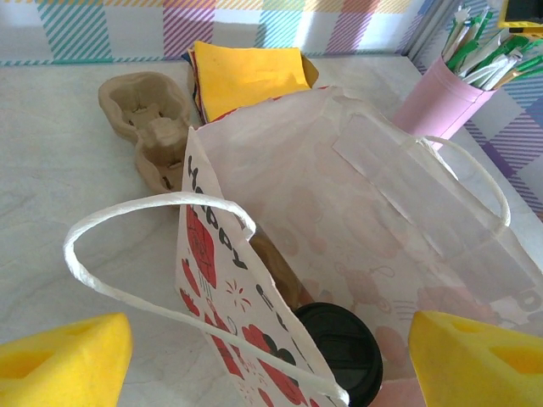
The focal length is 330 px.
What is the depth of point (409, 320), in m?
0.27
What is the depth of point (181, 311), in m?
0.37
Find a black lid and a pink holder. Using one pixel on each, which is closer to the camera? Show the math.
Black lid: at (345, 342), depth ≈ 27.1 cm
Pink holder: at (442, 102), depth ≈ 51.7 cm
Depths: 27.1 < 51.7
Answer: black lid
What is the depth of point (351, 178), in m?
0.26
